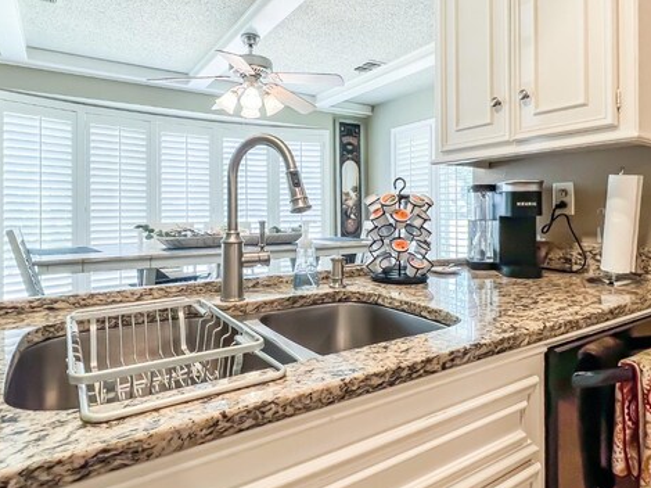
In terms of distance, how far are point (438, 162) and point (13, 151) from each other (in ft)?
11.4

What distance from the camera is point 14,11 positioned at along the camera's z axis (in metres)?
2.45

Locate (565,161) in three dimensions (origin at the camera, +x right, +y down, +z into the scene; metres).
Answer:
(0.89, -0.31, 1.59)

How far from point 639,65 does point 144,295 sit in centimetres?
144

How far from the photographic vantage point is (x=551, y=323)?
0.92 m

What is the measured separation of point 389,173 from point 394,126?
1.83 feet

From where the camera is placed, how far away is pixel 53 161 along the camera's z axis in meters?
3.49

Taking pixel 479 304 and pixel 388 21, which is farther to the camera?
pixel 388 21

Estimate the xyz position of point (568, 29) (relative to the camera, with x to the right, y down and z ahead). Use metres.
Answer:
(0.68, -0.60, 1.18)

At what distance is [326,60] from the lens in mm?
3664

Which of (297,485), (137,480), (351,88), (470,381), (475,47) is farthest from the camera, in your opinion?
(351,88)

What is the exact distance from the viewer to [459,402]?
78 cm

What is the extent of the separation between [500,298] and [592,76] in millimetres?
647

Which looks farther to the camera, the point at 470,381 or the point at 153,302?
the point at 153,302

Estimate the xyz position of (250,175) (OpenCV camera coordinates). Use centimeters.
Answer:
(-85, -77, 463)

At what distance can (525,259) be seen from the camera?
151 cm

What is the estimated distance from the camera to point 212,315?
1017 mm

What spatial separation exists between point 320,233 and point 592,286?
4027mm

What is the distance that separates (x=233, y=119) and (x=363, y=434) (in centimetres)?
428

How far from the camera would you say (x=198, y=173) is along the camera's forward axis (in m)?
4.33

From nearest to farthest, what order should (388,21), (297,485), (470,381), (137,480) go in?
1. (137,480)
2. (297,485)
3. (470,381)
4. (388,21)

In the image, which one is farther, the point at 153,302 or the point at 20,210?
the point at 20,210

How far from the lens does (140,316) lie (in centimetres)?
104
